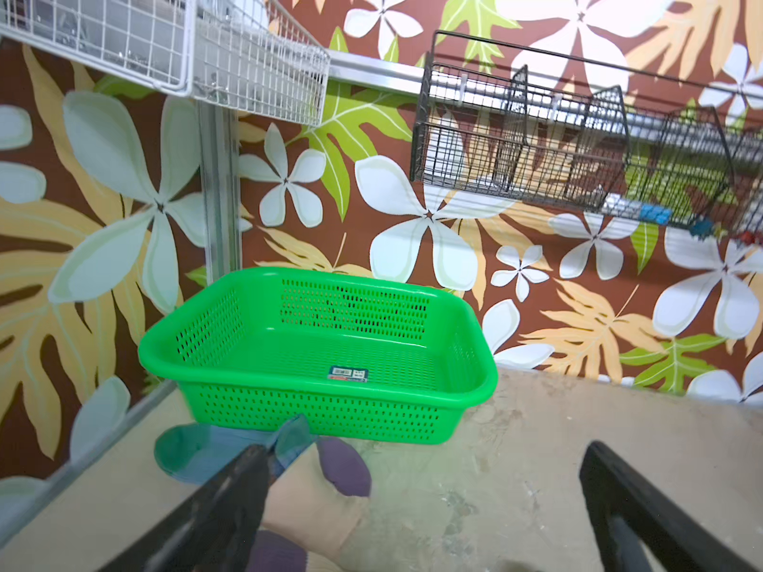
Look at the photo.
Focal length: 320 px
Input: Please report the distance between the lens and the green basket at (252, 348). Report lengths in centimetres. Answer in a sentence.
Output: The z-distance from the camera to the green basket at (252, 348) is 48.5 centimetres.
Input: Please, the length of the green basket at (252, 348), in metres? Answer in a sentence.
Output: Measured end to end, the green basket at (252, 348) is approximately 0.367 metres.
